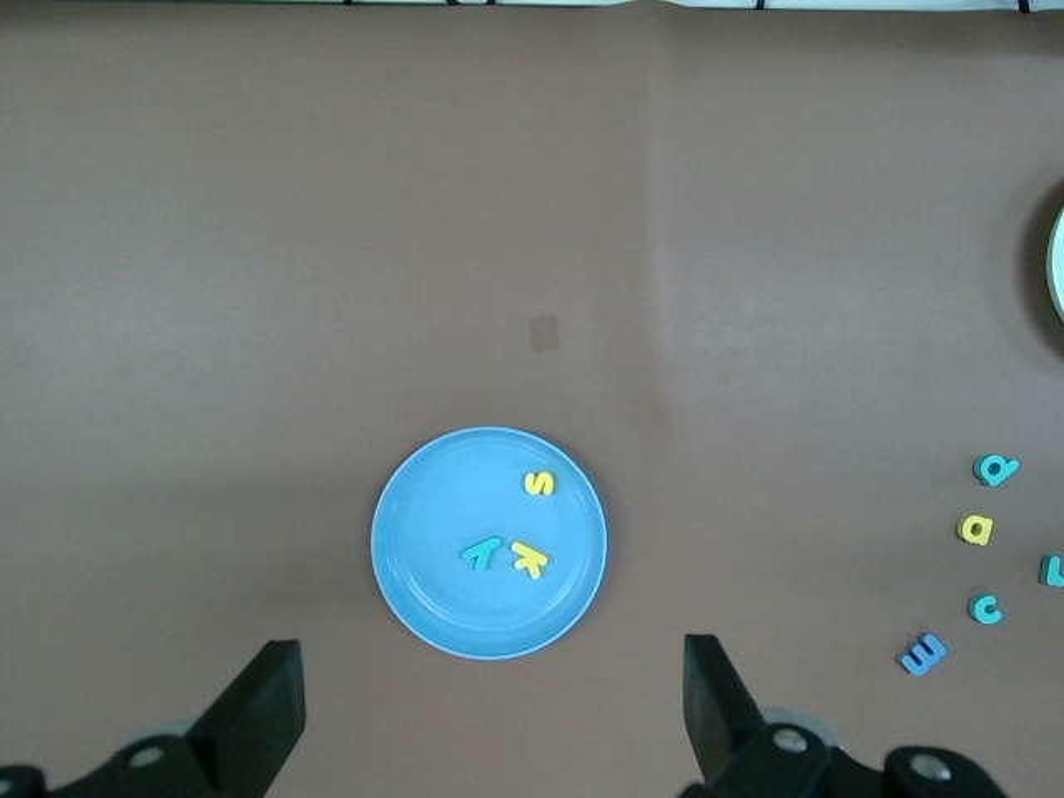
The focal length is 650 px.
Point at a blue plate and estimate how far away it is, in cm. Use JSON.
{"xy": [434, 582], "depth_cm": 56.0}
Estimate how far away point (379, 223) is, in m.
0.558
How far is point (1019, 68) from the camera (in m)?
0.561
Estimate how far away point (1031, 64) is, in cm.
56.1
